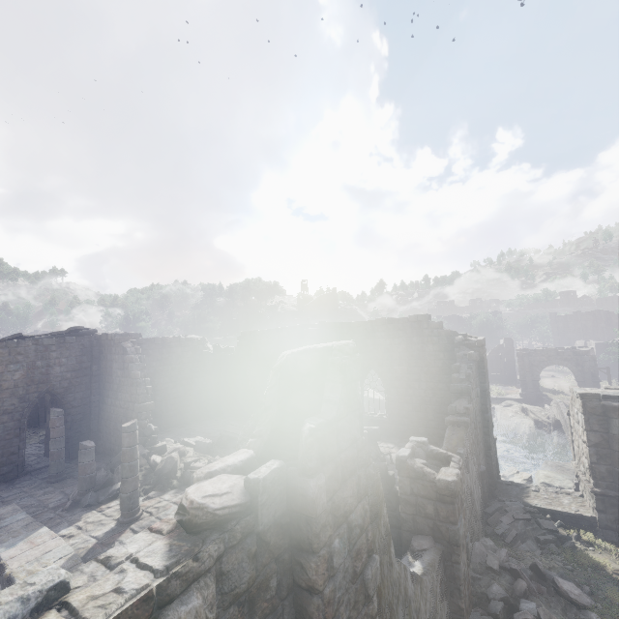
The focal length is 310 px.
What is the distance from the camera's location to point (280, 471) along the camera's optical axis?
119 inches

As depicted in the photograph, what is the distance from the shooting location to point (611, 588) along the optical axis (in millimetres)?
9016

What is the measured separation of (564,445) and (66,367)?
131 feet

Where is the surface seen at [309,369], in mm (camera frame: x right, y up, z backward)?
(-7, -846, -4332)

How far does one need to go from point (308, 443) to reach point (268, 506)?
641 millimetres

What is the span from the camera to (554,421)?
94.4 ft

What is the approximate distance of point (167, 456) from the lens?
549 inches

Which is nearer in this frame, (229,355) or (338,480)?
(338,480)

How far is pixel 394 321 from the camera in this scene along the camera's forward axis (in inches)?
723

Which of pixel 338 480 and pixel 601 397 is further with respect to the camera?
pixel 601 397

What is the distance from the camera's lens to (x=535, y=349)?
128ft

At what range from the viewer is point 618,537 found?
11812 mm

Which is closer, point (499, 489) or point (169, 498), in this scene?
point (169, 498)

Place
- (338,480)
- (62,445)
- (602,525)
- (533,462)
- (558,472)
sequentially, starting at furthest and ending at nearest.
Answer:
(533,462) → (558,472) → (62,445) → (602,525) → (338,480)

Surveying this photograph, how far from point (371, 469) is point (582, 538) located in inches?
521

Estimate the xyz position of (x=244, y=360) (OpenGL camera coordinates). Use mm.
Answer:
(-5346, -4158, -25344)

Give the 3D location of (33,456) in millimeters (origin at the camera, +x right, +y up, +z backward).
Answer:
(-16255, -8682, -18219)

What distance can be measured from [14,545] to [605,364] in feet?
217

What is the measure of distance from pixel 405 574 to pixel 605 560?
10608 millimetres

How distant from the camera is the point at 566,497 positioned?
13961 millimetres

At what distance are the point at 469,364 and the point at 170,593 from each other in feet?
48.8

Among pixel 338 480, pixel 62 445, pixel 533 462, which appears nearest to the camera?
pixel 338 480

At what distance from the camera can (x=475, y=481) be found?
40.3 feet
